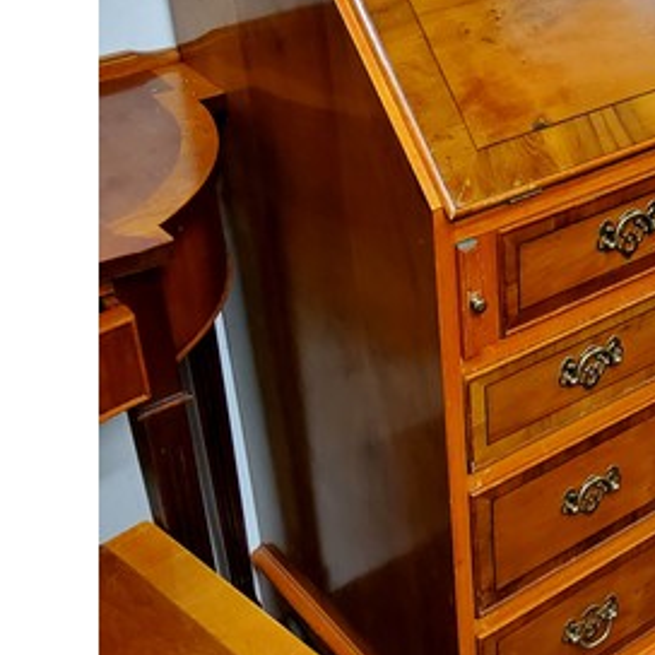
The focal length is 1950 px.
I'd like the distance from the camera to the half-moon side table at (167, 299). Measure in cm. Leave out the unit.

193.2

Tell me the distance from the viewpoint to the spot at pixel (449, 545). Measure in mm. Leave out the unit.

2023

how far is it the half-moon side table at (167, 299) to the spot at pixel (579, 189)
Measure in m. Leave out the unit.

0.424

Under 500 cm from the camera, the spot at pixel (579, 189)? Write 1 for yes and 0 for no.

1

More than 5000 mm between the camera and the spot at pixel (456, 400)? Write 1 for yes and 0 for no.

0

